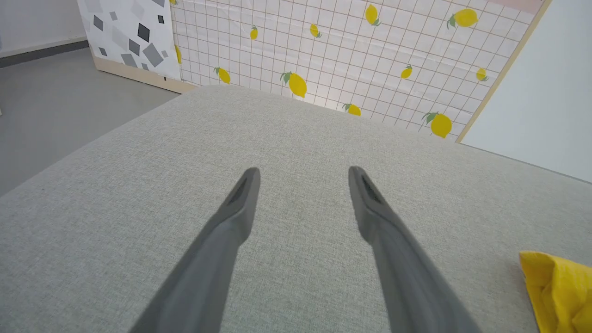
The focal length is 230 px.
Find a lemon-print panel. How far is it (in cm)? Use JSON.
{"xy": [323, 56], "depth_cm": 85.7}
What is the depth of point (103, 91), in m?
1.09
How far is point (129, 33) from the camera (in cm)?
103.0
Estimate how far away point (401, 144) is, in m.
0.36
